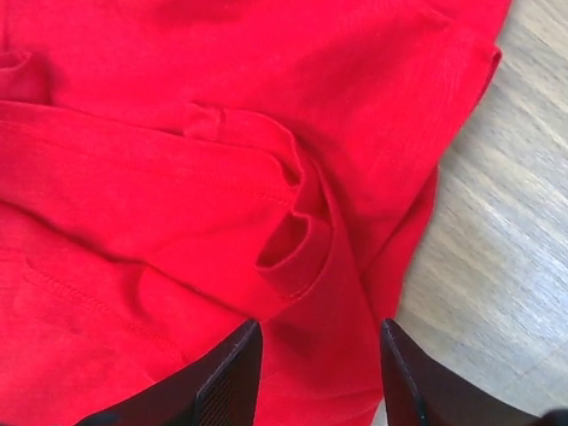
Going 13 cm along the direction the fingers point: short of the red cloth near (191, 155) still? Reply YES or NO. NO
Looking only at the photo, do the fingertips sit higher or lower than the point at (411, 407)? In the photo, the fingertips appear higher than the point at (411, 407).
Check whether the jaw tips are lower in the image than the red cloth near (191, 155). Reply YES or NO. YES.
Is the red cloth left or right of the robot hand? Left, judging by the image.
